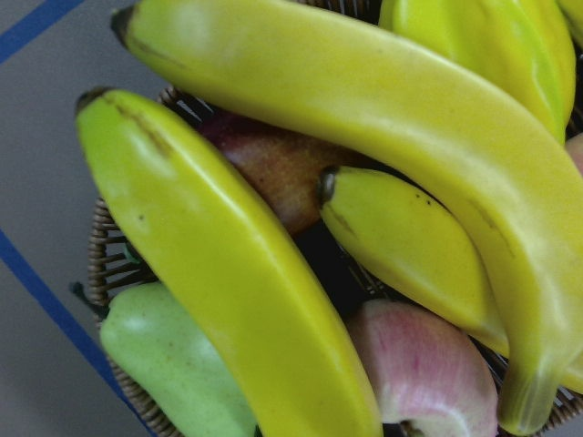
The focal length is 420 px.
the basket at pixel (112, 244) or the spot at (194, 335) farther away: the basket at pixel (112, 244)
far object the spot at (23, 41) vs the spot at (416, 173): the spot at (23, 41)
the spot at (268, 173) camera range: 6.0 inches
